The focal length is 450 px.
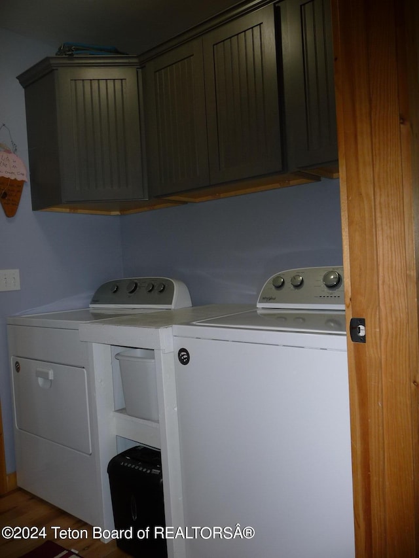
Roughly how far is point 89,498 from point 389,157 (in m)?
1.78

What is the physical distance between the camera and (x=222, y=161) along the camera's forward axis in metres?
1.92

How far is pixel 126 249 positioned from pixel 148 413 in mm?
1373

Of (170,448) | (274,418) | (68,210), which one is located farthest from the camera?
(68,210)

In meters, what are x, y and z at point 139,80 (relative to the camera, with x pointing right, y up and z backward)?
(-0.35, 0.99, -2.24)

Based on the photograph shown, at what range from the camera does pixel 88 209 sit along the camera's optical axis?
2.62 m

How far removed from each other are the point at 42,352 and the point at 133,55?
1490 millimetres

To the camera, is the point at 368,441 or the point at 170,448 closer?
the point at 368,441

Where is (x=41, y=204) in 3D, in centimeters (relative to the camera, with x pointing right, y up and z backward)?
(-90, 40, -241)

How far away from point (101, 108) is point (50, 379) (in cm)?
135

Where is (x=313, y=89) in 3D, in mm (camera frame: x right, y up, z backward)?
(374, 684, -1622)

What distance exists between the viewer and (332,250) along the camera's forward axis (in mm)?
1932

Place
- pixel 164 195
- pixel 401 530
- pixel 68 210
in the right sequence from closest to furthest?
pixel 401 530, pixel 164 195, pixel 68 210

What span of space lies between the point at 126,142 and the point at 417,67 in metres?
1.56

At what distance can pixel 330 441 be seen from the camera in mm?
1199

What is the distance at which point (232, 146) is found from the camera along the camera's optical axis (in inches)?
73.6

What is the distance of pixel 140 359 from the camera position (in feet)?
5.58

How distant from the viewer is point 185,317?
1.80 meters

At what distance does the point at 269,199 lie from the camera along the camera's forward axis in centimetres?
214

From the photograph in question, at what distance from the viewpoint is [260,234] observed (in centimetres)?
218

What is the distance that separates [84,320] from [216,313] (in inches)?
22.3

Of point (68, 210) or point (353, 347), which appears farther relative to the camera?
point (68, 210)

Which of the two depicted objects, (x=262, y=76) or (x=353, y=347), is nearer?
(x=353, y=347)
